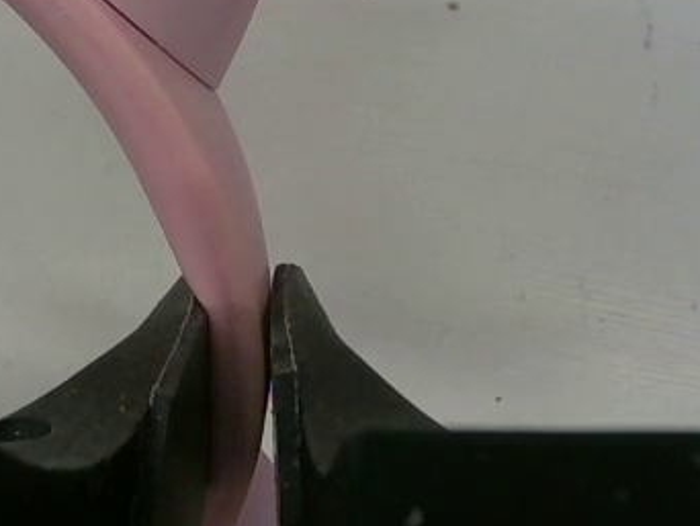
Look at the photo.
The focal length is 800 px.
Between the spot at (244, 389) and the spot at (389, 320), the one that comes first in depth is the spot at (244, 389).
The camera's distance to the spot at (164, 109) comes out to 10.5 cm.
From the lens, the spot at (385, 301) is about 46.1 cm away.
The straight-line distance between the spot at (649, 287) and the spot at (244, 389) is 33.8 cm.
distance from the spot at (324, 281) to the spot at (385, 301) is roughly 3.9 cm
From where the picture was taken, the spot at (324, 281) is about 47.5 cm away.
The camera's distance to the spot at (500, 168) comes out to 45.4 cm.
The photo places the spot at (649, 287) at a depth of 41.9 cm.
